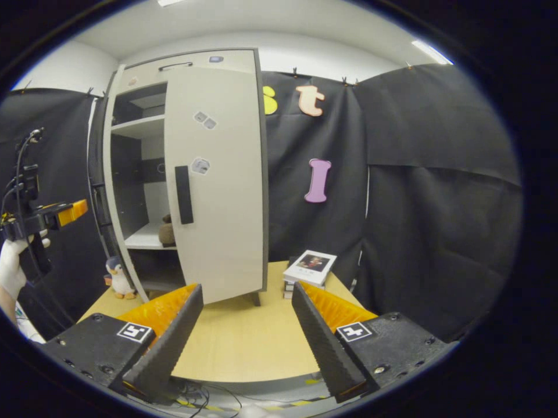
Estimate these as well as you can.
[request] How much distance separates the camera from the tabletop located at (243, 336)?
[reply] Roughly 18.6 in.
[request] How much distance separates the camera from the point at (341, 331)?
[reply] Roughly 2.8 in.
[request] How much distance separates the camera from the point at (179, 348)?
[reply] Roughly 2.6 in.
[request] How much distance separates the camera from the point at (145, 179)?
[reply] Roughly 26.9 in.
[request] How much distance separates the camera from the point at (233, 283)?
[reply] Roughly 20.9 in.
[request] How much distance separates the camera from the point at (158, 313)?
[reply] Roughly 3.1 in.
